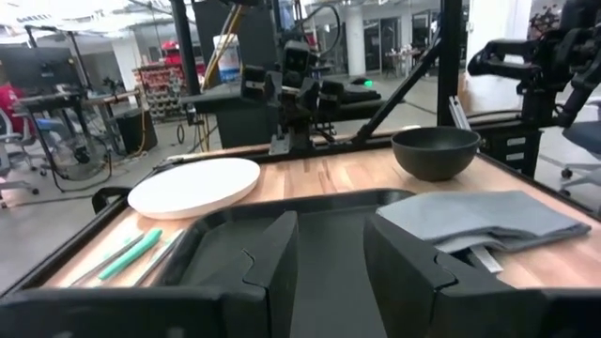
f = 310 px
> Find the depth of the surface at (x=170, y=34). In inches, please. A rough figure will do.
195
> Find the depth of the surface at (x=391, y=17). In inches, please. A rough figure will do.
173
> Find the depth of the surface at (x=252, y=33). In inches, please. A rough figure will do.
53
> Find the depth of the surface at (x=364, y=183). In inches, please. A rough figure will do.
23
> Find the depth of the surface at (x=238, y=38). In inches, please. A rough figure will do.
53
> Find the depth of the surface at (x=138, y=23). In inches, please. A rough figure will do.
188
